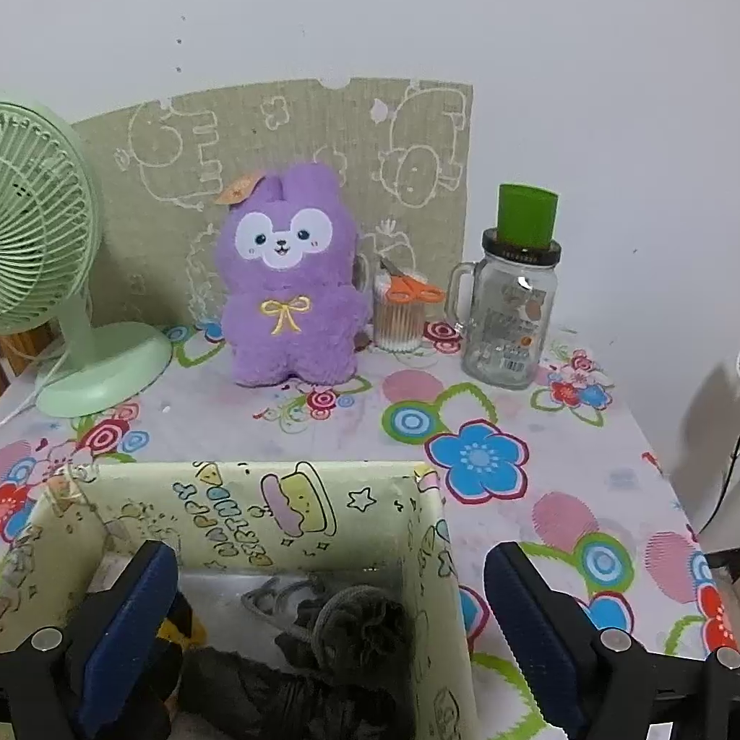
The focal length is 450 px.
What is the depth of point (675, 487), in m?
0.678
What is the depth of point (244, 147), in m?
0.397
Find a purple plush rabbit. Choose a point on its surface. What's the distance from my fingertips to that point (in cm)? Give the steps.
Where the fingertips would meet: pixel (333, 550), depth ≈ 12.9 cm
Purple plush rabbit: pixel (285, 280), depth ≈ 37.6 cm
Ahead = object depth - fingertip depth = 37.6 - 12.9 = 24.7 cm
Right of the fingertips ≈ -4.1 cm
Down from the fingertips ≈ -16.6 cm
Straight-line distance = sqrt(ahead^2 + right^2 + down^2) = sqrt(24.7^2 + (-4.1)^2 + (-16.6)^2) = 30.0 cm
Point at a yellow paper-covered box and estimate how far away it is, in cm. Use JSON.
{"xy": [260, 503], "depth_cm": 21.3}
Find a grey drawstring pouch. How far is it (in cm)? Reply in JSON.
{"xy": [362, 626], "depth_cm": 17.5}
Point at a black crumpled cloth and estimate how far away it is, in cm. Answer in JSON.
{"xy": [303, 721], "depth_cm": 16.2}
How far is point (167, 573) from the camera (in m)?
0.106
